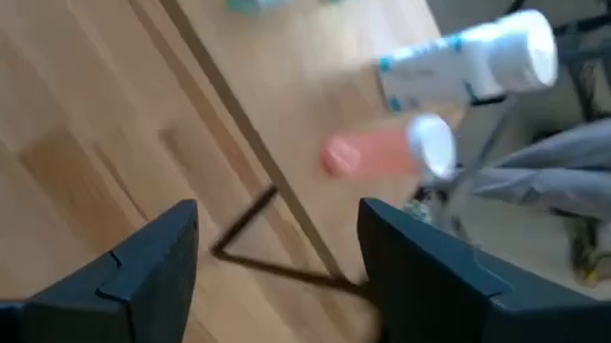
Prompt: Which way is the small bottle near x=489, y=61 from the fingertips, left or right, and how far, in cm?
Response: 11.3 cm to the right

Prompt: What forward advance puts the fingertips level with the small bottle near x=489, y=61, in cm?
Response: About 11.4 cm

Prompt: In the end effector frame, what up/down move lines me up with the small bottle near x=489, y=61, in cm?
Response: 2.3 cm up

